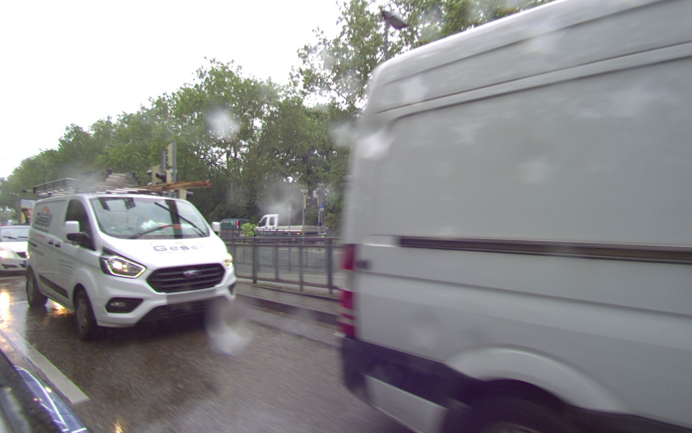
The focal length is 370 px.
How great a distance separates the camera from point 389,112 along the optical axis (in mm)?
2193

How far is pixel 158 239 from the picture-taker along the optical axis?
496 centimetres

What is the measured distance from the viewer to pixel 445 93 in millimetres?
2011

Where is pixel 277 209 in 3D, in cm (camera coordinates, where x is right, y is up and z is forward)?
(-831, 82, 4472)

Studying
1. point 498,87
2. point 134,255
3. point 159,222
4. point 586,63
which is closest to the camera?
point 586,63

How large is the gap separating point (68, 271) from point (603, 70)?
612 cm

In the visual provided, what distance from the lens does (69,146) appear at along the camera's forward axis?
6427 cm

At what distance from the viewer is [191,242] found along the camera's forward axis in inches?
203

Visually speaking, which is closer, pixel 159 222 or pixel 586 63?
pixel 586 63

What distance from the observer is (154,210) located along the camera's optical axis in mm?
6365

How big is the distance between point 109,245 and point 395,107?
161 inches

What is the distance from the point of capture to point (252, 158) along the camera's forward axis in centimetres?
4970

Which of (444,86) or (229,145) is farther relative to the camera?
(229,145)

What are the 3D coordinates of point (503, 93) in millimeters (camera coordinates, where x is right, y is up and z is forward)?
(785, 595, 1846)

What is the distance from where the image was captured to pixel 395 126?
2182 mm

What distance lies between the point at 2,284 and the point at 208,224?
7.03m

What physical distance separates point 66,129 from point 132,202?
75.7m

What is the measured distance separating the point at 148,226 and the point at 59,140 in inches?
3092

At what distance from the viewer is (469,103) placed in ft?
6.42

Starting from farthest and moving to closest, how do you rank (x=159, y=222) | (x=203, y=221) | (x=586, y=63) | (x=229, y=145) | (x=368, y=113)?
1. (x=229, y=145)
2. (x=203, y=221)
3. (x=159, y=222)
4. (x=368, y=113)
5. (x=586, y=63)

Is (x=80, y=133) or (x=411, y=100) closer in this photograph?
(x=411, y=100)

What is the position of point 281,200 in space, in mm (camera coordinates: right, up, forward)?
(-7466, 1831, 42773)

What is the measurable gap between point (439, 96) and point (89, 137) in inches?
3050
